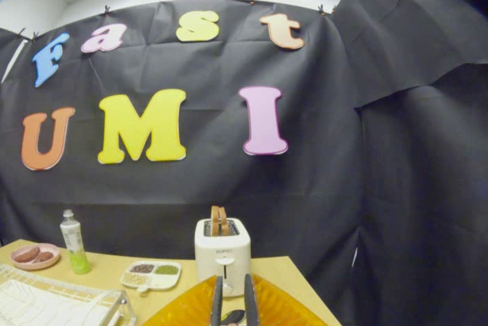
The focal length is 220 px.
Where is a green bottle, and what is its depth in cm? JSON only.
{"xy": [70, 226], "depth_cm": 47.4}
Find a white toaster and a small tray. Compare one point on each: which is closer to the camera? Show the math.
White toaster: pixel (220, 250), depth ≈ 42.7 cm
Small tray: pixel (141, 276), depth ≈ 51.5 cm
Comparison: 42.7 < 51.5
Closer to the camera: white toaster
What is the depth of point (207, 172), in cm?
76.5
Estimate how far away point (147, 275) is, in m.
0.521
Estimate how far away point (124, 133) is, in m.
0.734
